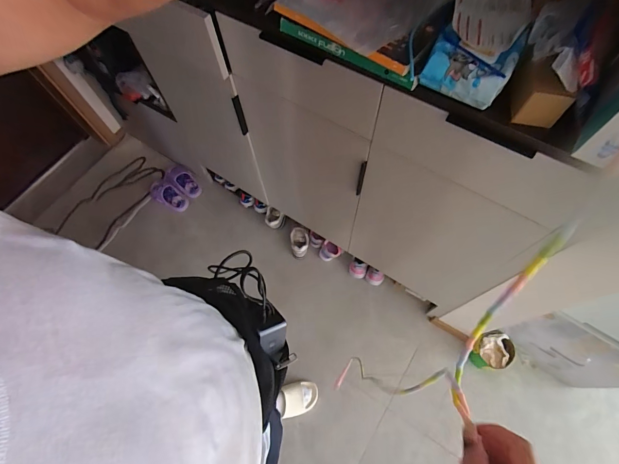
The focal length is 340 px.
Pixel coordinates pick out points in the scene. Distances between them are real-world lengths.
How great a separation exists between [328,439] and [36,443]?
1347 millimetres

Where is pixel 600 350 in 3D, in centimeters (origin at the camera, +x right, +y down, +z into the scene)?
(85.0, 34.7, 99.9)

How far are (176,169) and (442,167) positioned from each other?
141.9cm

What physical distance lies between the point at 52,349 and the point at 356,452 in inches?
53.58

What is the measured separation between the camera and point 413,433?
1245mm

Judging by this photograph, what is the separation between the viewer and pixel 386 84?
24.04 inches

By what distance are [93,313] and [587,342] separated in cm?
126.8

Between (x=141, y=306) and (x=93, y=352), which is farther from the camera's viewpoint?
(x=141, y=306)

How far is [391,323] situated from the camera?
1411mm

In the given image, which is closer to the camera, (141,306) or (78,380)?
(78,380)

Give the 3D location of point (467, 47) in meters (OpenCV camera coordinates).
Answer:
(0.242, -0.283, 0.523)

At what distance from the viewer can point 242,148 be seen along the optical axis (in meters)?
1.159

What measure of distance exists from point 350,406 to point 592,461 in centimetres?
85.1

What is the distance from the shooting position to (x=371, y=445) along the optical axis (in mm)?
1276

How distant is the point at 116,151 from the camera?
1.825 m

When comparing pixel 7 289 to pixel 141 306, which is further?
pixel 141 306

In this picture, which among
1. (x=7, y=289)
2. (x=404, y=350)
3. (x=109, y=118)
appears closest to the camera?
(x=7, y=289)

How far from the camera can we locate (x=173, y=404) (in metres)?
0.270

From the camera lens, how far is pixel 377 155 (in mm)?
787

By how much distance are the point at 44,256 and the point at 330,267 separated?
4.434 feet

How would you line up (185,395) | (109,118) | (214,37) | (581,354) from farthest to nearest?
(109,118)
(581,354)
(214,37)
(185,395)

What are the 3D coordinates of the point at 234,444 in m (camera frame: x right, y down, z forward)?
(-0.077, 0.219, 0.351)

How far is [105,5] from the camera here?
254mm
